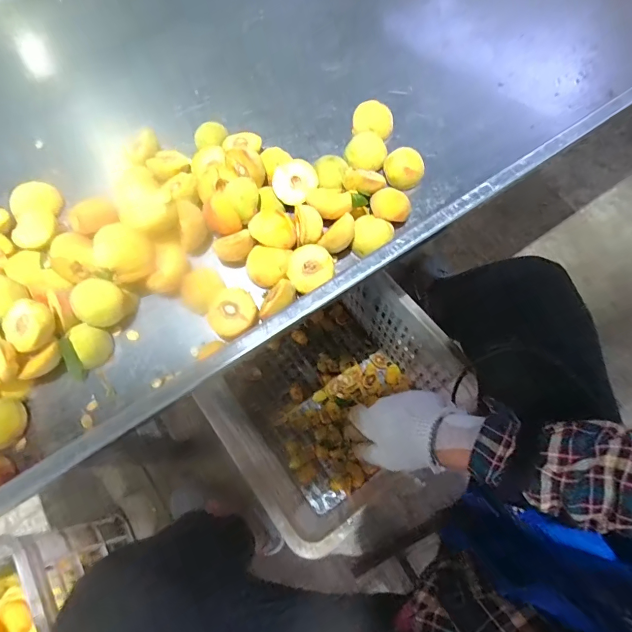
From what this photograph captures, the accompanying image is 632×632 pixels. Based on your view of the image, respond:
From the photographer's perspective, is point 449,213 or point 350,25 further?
point 350,25

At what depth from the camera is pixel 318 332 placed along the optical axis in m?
0.888

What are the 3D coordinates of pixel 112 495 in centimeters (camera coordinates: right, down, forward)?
(-43.7, 38.7, 83.3)

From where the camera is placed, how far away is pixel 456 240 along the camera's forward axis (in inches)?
38.60

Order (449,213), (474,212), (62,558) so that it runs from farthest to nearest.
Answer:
(474,212)
(62,558)
(449,213)

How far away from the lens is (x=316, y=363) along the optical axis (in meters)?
0.873

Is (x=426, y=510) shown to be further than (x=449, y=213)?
Yes

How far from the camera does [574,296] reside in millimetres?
435

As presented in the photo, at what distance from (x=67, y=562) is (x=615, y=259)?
133.9 centimetres

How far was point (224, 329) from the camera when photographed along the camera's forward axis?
462 millimetres

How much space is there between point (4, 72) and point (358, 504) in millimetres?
1035

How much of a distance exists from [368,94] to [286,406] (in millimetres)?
614

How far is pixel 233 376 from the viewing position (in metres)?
0.855

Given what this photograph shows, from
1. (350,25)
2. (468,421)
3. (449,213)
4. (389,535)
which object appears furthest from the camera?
(389,535)

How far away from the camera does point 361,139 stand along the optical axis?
0.557m

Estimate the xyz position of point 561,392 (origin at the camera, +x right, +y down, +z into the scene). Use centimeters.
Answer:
(28.7, 8.9, 45.3)

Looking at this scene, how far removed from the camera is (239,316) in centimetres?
46.5

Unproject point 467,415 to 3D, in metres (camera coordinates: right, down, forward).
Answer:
(0.164, 0.108, 0.419)

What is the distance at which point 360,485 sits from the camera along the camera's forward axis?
78.6 centimetres

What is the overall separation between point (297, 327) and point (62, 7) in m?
0.763

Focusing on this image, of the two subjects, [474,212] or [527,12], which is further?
[474,212]

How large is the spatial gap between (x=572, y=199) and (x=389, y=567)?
1004 millimetres

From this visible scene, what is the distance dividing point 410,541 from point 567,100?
808 millimetres
